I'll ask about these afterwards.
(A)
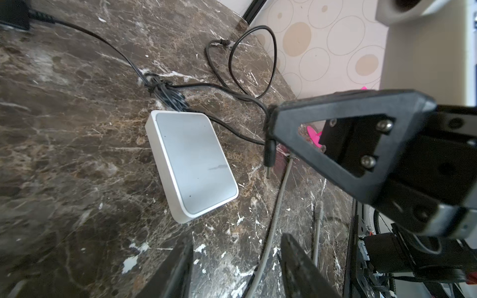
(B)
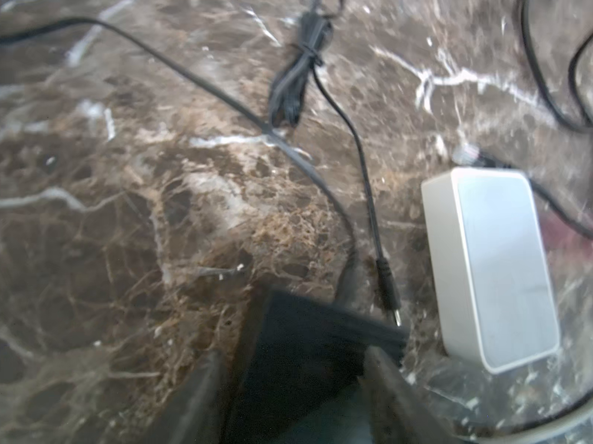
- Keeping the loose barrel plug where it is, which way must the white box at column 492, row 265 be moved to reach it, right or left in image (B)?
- left
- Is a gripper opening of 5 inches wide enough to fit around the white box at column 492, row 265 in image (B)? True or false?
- true
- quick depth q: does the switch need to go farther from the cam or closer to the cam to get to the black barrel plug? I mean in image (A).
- closer
